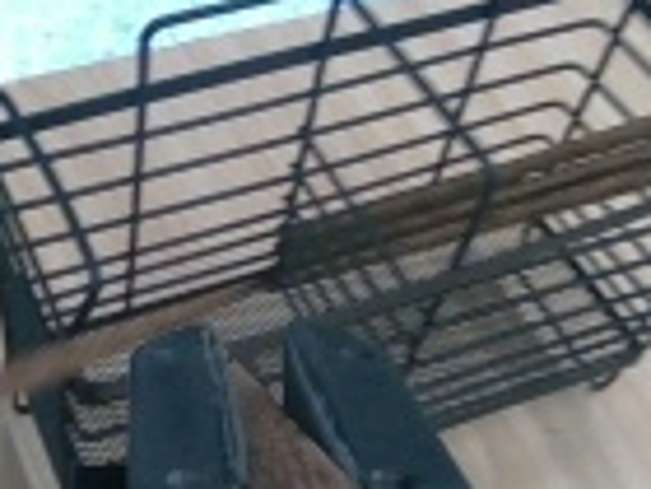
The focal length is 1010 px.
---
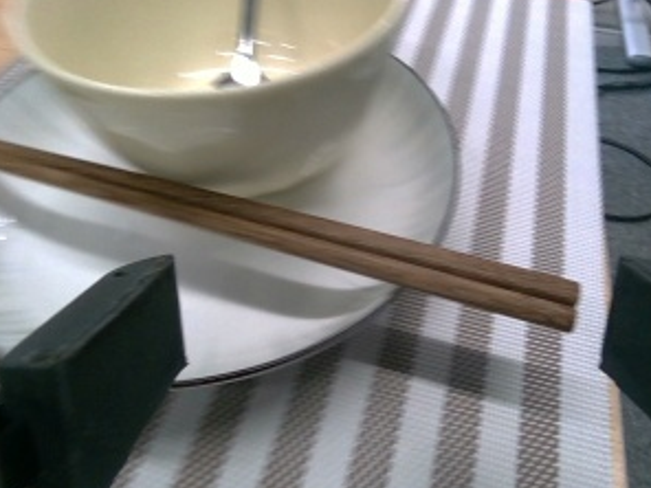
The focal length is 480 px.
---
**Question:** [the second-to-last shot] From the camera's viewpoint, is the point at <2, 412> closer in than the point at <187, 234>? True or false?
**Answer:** true

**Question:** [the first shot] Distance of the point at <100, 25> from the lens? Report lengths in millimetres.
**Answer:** 1449 millimetres

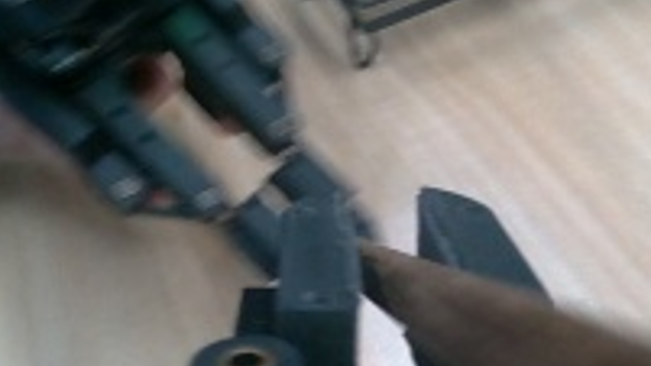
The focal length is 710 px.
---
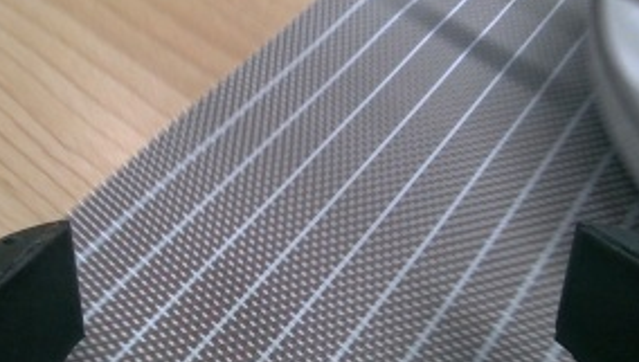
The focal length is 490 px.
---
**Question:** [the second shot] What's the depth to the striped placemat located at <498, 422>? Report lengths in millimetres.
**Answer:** 137 millimetres

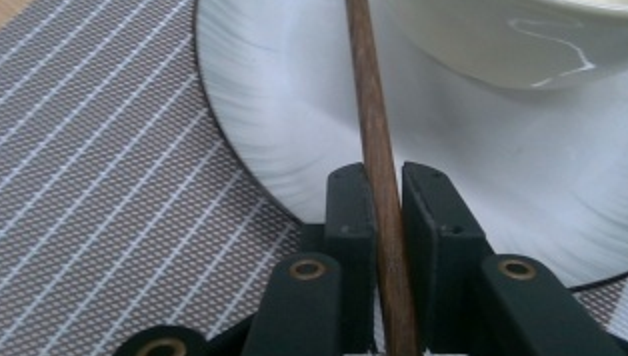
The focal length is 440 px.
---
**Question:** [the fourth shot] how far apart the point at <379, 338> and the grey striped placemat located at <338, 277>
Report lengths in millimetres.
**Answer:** 17 millimetres

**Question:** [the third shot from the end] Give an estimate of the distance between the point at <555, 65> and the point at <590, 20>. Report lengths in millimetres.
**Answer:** 36 millimetres

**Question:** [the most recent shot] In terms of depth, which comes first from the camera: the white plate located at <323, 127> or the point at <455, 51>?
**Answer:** the point at <455, 51>

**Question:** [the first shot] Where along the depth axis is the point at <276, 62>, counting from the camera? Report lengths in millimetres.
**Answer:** 286 millimetres

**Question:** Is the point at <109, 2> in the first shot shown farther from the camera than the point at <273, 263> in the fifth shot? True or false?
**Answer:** true

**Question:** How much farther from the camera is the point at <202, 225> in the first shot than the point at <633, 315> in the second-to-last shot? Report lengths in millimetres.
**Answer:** 333 millimetres

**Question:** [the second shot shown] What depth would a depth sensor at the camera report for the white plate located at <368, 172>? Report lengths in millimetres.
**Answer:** 190 millimetres

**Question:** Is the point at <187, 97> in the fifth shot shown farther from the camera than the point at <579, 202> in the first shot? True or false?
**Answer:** false

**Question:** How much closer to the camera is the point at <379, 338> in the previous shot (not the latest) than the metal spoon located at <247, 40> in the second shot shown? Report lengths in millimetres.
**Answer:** 70 millimetres

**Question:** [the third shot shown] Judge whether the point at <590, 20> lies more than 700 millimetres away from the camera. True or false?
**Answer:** false

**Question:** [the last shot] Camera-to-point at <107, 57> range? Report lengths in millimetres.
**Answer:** 172 millimetres

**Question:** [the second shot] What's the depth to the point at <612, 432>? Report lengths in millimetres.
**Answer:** 133 millimetres

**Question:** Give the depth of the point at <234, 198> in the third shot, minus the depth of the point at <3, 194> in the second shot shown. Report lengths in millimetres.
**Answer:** 113 millimetres

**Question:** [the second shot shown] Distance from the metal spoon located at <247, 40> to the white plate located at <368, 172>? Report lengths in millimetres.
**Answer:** 69 millimetres

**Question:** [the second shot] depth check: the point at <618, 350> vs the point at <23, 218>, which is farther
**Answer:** the point at <23, 218>

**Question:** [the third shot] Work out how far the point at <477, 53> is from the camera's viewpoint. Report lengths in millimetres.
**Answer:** 329 millimetres

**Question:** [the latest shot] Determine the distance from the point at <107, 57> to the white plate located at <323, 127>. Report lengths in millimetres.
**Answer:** 91 millimetres

